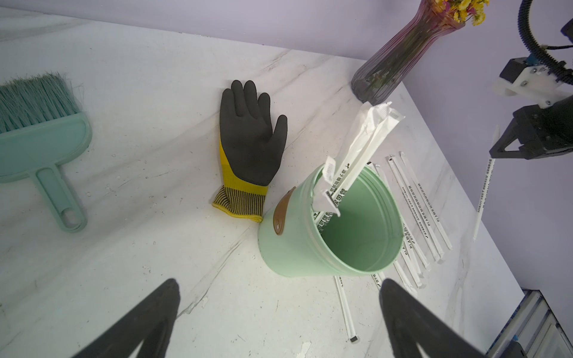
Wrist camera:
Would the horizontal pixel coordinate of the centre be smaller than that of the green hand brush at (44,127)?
No
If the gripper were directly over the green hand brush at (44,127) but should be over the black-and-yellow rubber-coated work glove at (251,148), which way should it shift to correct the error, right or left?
Right
